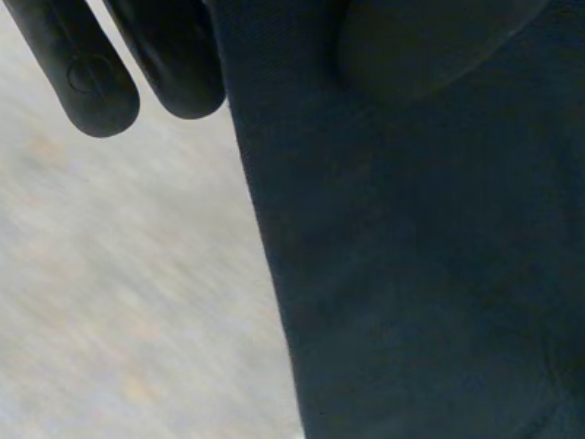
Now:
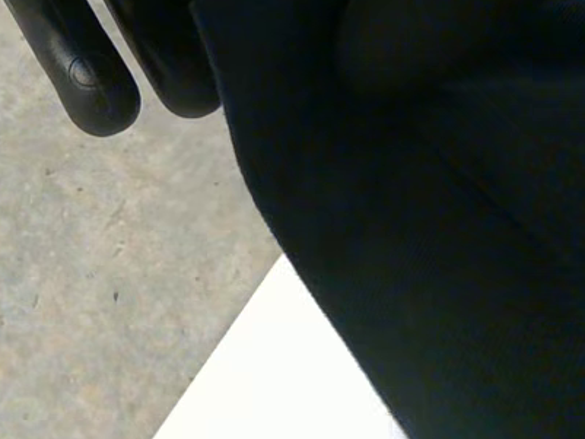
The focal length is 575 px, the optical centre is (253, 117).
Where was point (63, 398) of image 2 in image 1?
[188, 435]
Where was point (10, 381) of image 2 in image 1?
[152, 407]
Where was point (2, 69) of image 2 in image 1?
[206, 153]
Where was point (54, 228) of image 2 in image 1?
[215, 290]
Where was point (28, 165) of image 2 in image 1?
[207, 234]
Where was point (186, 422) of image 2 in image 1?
out of view
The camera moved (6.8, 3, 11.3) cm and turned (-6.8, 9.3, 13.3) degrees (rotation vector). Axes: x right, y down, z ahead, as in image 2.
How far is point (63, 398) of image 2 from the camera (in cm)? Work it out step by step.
Match in image 1: (188, 435)
Lens distortion: small
Without the rotation = (188, 435) rotated by (6.8, -9.3, -13.3) degrees = (164, 373)
Shift in x = 164 - 63 = 101 px
Pixels from centre = 164 - 253 = -89 px
Depth = (focal length * move right - pixels from centre * move ahead) / shift = (575 * 6.8 - (-89) * 11.3) / 101 = (3910 - (-1005.7)) / 101 = 4915.7 / 101 = 48.7 cm
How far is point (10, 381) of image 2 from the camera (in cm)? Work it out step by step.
Match in image 1: (152, 407)
Lens distortion: small
Without the rotation = (152, 407) rotated by (6.8, -9.3, -13.3) degrees = (123, 359)
Shift in x = 123 - 10 = 113 px
Pixels from centre = 123 - 253 = -130 px
Depth = (focal length * move right - pixels from centre * move ahead) / shift = (575 * 6.8 - (-130) * 11.3) / 113 = (3910 - (-1469)) / 113 = 5379 / 113 = 47.6 cm
